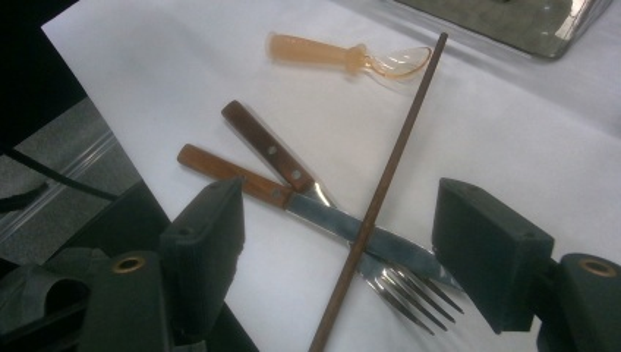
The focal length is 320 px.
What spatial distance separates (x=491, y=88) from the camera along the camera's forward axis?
0.20 m

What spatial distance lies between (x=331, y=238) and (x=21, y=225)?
145.5 cm

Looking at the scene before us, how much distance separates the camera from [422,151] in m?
0.20

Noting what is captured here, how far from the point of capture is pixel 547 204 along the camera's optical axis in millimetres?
166

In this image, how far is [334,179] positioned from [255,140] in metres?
0.06

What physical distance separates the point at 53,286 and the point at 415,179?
0.28 meters

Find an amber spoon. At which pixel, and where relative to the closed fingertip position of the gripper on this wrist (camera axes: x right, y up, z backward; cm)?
(344, 56), offset (1.7, 9.6, -12.5)

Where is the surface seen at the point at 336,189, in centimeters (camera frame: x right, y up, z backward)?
(1.6, -0.9, -20.0)

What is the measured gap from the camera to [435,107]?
8.22 inches

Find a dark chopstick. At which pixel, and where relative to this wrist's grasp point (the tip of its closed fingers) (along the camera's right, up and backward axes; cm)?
(381,198), offset (3.3, -0.7, -7.5)

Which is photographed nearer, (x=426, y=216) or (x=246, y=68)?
(x=426, y=216)

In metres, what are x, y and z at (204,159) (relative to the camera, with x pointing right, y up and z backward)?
(-0.075, 0.012, -0.226)

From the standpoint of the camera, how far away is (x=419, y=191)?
186 mm

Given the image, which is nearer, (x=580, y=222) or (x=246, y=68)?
(x=580, y=222)

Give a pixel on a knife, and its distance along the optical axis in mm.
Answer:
(322, 216), 187 mm

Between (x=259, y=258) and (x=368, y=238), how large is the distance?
0.217 ft

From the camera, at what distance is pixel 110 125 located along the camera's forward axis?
27.9cm

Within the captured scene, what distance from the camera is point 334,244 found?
18.5 cm

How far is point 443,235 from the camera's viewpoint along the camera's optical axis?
9.5 centimetres

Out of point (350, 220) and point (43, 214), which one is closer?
point (350, 220)
